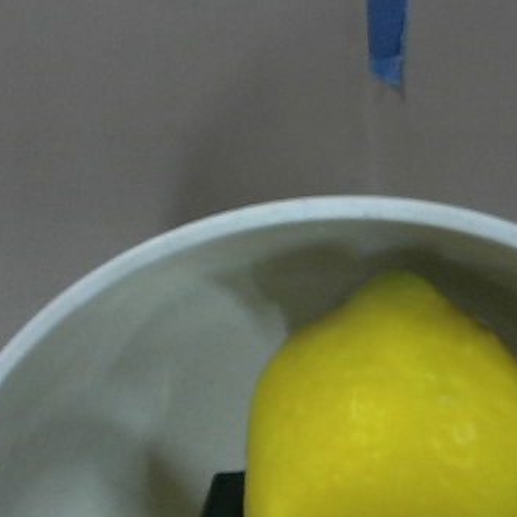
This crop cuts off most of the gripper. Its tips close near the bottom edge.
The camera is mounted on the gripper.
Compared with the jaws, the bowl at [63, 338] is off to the left.
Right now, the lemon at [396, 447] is 1.4 in from the gripper tips.
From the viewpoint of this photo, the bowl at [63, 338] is 4.9 in away.
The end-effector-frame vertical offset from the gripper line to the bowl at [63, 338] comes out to 1.8 in up.
